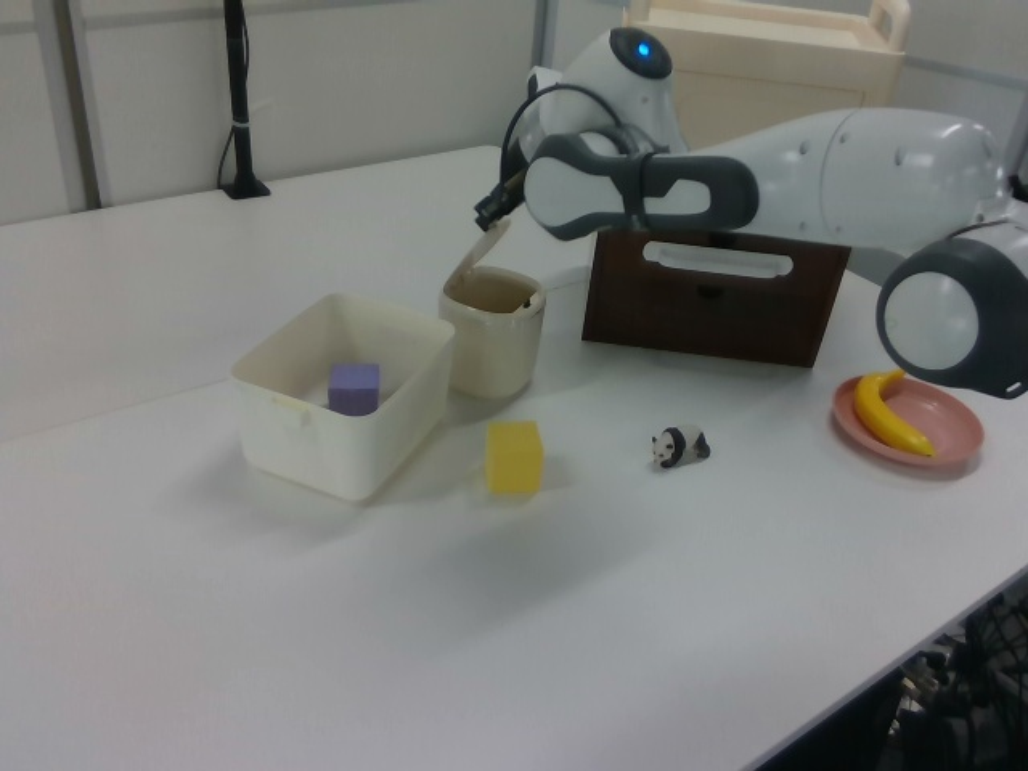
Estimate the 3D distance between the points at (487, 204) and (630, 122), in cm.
22.9
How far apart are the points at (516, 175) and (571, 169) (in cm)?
21.1
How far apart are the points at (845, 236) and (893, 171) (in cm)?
7.2
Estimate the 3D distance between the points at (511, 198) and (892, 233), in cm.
49.2
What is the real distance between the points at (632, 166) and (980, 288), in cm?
32.1
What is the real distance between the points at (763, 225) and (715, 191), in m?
0.049
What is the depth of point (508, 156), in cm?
110.2
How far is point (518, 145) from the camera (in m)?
1.083
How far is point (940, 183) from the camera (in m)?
0.697
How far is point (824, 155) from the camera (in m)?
0.761
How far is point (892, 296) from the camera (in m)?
0.679
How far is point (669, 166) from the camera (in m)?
0.827
